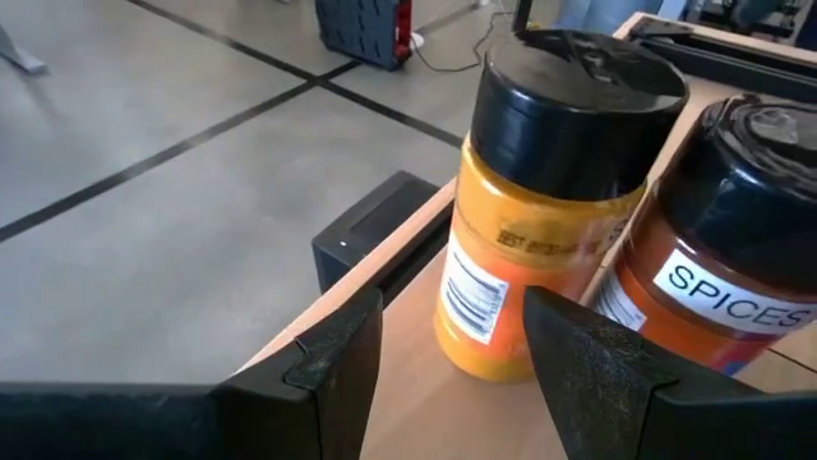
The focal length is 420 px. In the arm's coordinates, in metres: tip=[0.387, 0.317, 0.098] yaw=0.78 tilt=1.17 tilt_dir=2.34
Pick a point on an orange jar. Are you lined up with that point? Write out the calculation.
Orange jar: at (580, 97)
Where the gripper would land if lowered straight down: (435, 399)
Offset right in the image ≈ 0.023 m
Offset up in the image ≈ 0.012 m
Image right, in the arm's axes = (cos(yaw), sin(yaw)) = (cos(0.78), sin(0.78)) = (0.711, 0.703)
Image up, in the arm's axes = (-sin(yaw), cos(yaw)) = (-0.703, 0.711)
Move = offset right × image right + offset up × image up = 0.023 × (0.711, 0.703) + 0.012 × (-0.703, 0.711) = (0.008, 0.025) m
New position = tip + move = (0.387, 0.317) + (0.008, 0.025) = (0.395, 0.342) m
Distance to move = √(0.008² + 0.025²) = 0.026 m
Lined up (within 0.02 m)? 0.026 ≥ 0.02, so no
